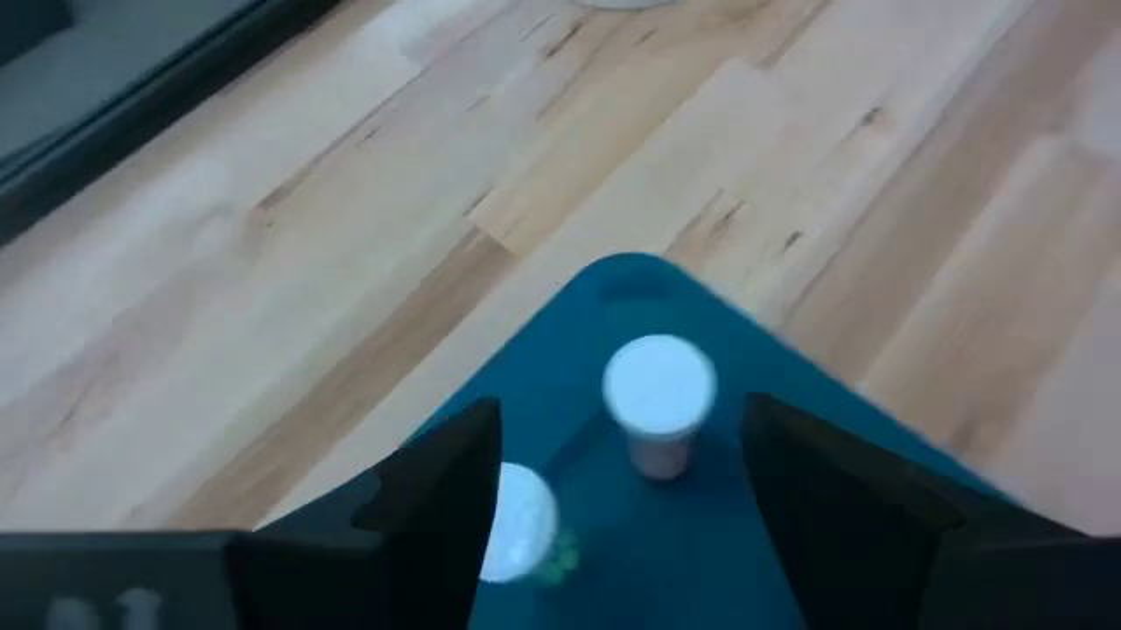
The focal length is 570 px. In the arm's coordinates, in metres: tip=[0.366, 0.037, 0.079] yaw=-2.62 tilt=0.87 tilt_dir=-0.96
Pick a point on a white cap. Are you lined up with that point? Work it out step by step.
White cap: at (659, 377)
Spot straight below the gripper: (627, 511)
Gap right in the image ≈ 0.010 m
Gap up in the image ≈ 0.020 m
Image right, in the arm's axes = (cos(yaw), sin(yaw)) = (cos(-2.62), sin(-2.62)) = (-0.867, -0.498)
Image up, in the arm's axes = (-sin(yaw), cos(yaw)) = (0.498, -0.867)
Move = gap right × image right + gap up × image up = 0.010 × (-0.867, -0.498) + 0.020 × (0.498, -0.867) = (0.001, -0.022) m
New position = tip + move = (0.366, 0.037) + (0.001, -0.022) = (0.367, 0.015) m
Length of the move = √(0.001² + (-0.022)²) = 0.022 m
Lined up (within 0.02 m)? 0.022 ≥ 0.02, so no
